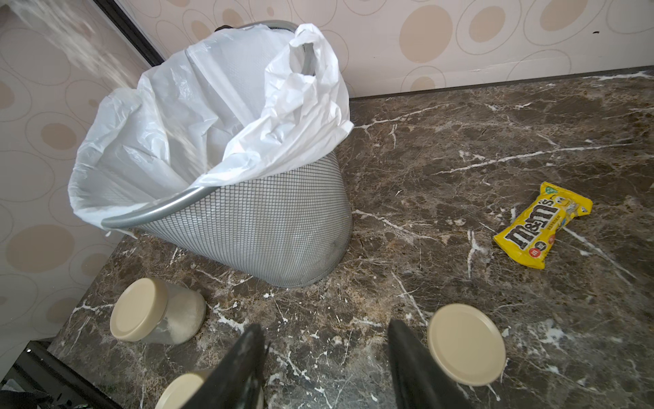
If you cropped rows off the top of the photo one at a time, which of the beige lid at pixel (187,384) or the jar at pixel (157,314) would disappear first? The jar
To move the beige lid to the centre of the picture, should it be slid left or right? Right
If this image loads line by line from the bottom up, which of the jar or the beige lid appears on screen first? The beige lid
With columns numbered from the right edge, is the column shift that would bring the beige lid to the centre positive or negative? Negative
